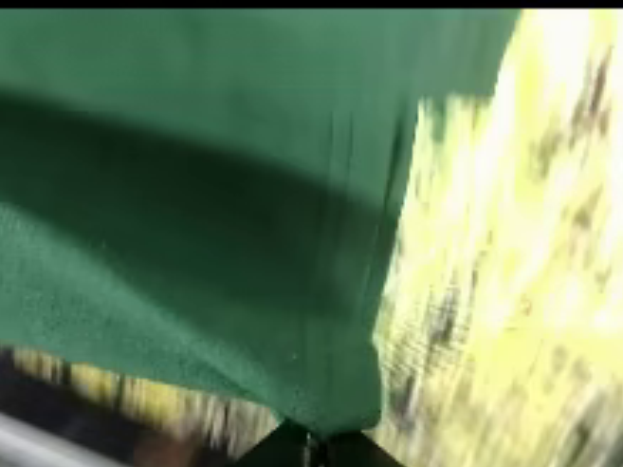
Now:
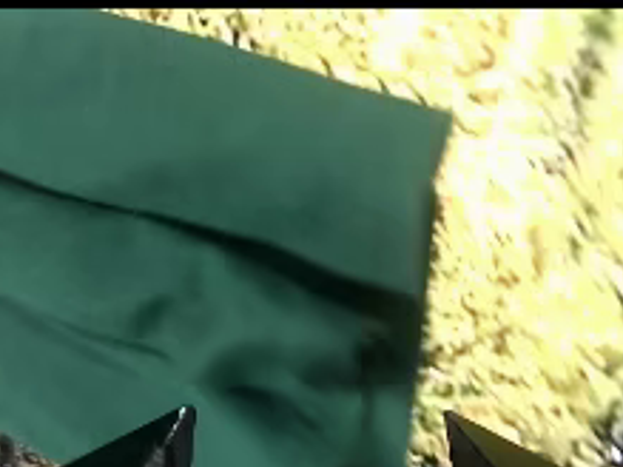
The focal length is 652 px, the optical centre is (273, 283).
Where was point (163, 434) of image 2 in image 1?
on the gripper
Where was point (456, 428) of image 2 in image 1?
on the gripper
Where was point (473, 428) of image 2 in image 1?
on the gripper
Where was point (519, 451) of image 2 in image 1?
on the gripper
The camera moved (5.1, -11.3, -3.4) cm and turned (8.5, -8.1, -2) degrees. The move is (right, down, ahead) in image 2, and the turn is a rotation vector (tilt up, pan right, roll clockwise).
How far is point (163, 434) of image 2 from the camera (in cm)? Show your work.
Match in image 1: it moves with the camera, so can't triangulate
Estimated depth ~ 16.8 cm
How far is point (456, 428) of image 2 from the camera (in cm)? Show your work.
Match in image 1: it moves with the camera, so can't triangulate
Estimated depth ~ 17.8 cm
